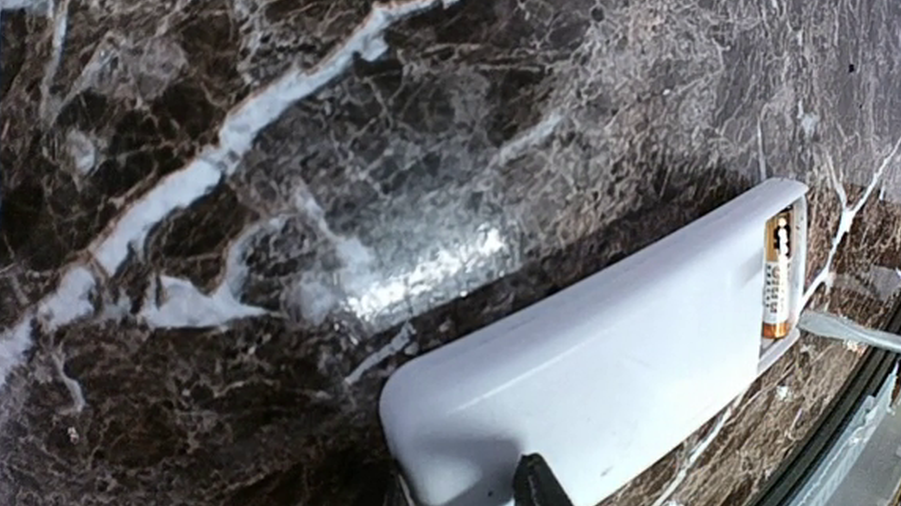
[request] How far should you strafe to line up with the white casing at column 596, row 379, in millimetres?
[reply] 26 millimetres right
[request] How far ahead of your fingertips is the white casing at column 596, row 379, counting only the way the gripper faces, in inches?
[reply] 0.5 inches
